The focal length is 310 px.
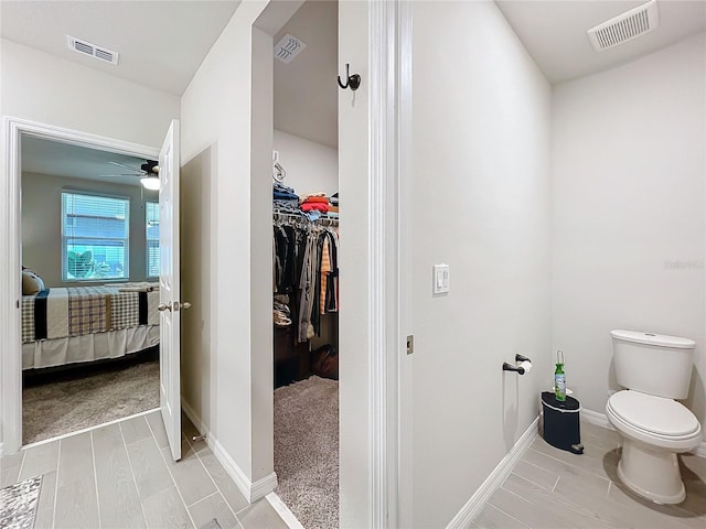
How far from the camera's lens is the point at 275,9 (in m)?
1.39

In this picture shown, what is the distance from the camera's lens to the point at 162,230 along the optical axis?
2127 mm

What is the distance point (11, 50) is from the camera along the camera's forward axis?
6.21 ft

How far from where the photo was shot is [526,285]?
195cm

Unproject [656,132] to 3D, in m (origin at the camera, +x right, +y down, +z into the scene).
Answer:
(1.96, -0.85, 1.99)

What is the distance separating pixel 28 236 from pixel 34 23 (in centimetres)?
448

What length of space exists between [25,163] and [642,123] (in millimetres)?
7006

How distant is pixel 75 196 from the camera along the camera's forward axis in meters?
5.12

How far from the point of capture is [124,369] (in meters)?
3.35

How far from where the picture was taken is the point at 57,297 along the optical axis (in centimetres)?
300

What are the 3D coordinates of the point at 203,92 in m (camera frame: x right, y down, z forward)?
(-1.01, -1.16, 2.08)

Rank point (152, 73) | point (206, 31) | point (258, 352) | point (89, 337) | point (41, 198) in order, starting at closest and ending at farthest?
point (258, 352)
point (206, 31)
point (152, 73)
point (89, 337)
point (41, 198)

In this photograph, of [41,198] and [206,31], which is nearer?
[206,31]

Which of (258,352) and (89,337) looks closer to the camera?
(258,352)

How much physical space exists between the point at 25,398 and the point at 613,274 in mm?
4738

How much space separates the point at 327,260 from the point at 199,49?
179 cm

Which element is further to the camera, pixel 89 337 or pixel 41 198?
pixel 41 198

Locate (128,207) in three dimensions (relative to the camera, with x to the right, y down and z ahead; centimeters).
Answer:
(-402, -102, 552)

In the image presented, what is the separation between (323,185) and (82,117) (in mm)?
2169

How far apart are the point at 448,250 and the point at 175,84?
96.2 inches

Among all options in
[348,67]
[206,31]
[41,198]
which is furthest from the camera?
[41,198]

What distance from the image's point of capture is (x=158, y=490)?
1.58 meters

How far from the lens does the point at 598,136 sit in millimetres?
2197
